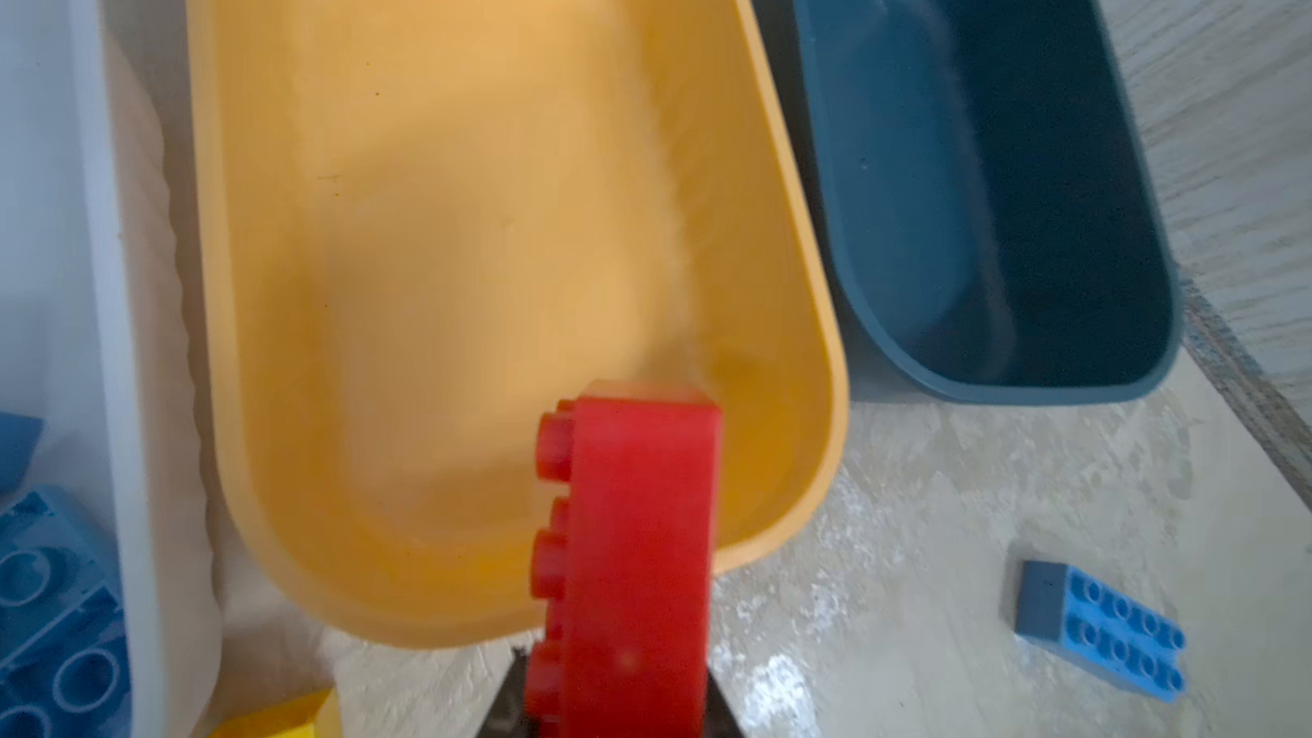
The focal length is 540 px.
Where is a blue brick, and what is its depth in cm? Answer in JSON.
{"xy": [1081, 618], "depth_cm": 22.2}
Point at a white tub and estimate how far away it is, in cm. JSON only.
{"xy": [18, 274], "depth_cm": 16.5}
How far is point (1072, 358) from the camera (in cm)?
23.4
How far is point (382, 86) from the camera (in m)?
0.209
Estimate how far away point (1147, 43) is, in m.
0.302
